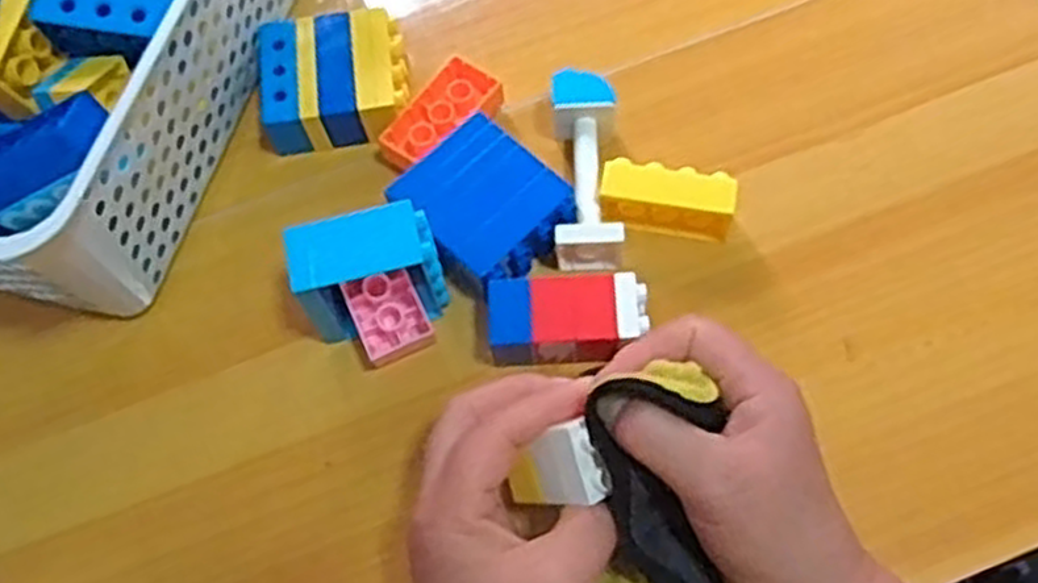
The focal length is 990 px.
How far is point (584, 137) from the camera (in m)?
0.480
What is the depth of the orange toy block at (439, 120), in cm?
51.4
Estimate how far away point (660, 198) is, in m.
0.464
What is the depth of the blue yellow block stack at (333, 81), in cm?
52.0
